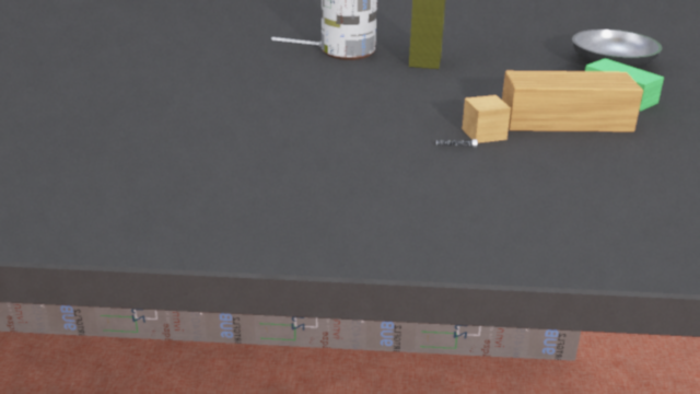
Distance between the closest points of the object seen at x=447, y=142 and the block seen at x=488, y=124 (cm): 0.4
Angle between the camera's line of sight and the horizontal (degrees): 30
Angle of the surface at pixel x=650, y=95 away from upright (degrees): 0
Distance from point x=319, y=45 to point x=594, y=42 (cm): 27.5
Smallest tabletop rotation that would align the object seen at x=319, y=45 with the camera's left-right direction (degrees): 16
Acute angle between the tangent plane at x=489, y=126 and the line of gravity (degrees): 0
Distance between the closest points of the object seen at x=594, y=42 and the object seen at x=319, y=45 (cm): 24.3
